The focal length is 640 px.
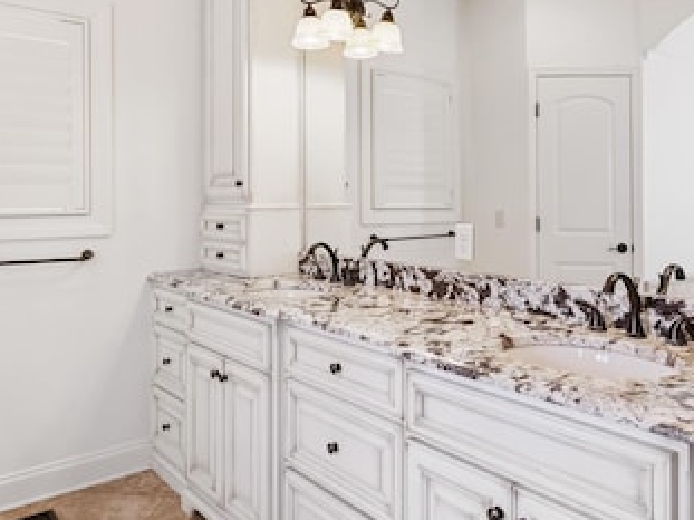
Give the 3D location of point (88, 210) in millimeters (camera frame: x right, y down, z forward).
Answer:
(-1102, -220, 2826)

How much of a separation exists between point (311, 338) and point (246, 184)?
1.10 meters

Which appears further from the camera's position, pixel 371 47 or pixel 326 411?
pixel 371 47

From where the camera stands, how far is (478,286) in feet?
6.95

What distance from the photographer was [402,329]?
1698 mm

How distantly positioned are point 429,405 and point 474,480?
19 centimetres

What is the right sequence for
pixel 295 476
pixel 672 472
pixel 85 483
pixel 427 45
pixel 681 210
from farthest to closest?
1. pixel 85 483
2. pixel 427 45
3. pixel 295 476
4. pixel 681 210
5. pixel 672 472

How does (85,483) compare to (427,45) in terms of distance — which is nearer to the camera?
(427,45)

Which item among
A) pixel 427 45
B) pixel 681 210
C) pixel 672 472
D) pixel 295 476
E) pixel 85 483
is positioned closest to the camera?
pixel 672 472

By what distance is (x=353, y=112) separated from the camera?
268 centimetres

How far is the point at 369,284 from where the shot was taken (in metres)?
2.58

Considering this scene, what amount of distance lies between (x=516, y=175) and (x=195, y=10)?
1851 millimetres

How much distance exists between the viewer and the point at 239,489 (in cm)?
225

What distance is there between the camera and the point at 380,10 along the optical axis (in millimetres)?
2533

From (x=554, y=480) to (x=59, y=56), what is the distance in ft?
8.26

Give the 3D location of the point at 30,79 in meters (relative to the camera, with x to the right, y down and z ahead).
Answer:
(-1.27, -0.74, 2.64)

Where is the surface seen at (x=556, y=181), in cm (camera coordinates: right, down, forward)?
(66, -25, 195)

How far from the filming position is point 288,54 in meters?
2.83

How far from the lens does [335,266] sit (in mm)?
2703

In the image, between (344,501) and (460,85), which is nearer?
(344,501)

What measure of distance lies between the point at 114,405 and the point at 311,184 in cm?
132

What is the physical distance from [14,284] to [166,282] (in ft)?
1.91

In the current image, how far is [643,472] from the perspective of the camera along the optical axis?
106cm
